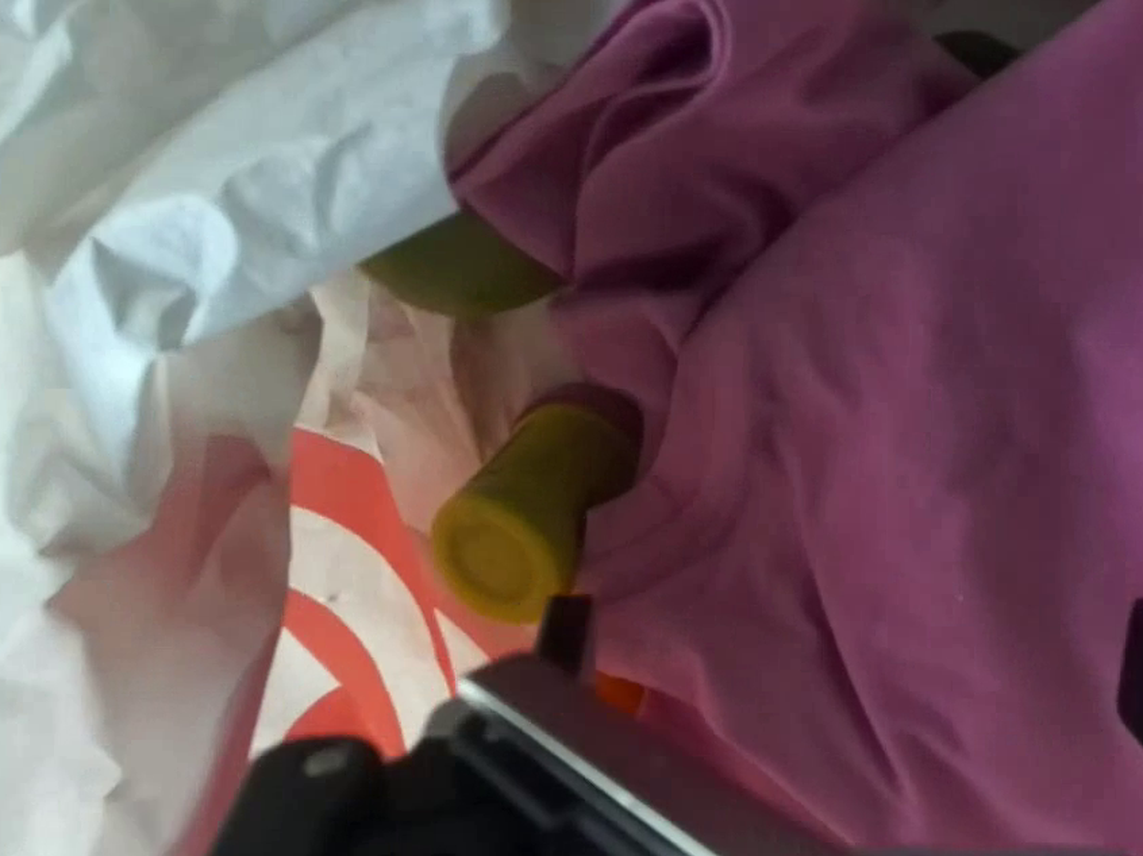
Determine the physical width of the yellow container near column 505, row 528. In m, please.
0.031 meters
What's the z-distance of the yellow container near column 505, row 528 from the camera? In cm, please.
24.5 centimeters
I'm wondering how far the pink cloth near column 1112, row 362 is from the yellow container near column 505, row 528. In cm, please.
14.2 centimeters
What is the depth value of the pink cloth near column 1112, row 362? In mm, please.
176 millimeters
